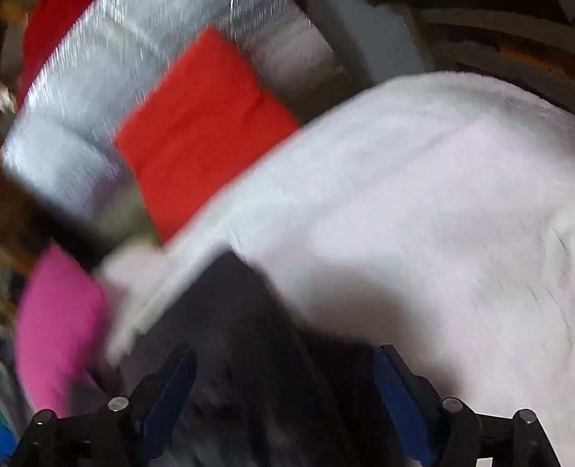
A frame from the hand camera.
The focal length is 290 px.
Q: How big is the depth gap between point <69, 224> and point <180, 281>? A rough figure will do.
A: around 16 in
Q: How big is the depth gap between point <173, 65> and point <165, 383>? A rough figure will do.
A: around 20 in
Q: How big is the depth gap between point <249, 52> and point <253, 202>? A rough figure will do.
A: around 8 in
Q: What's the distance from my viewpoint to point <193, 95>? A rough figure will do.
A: around 22 in
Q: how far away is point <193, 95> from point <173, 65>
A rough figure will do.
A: around 5 in
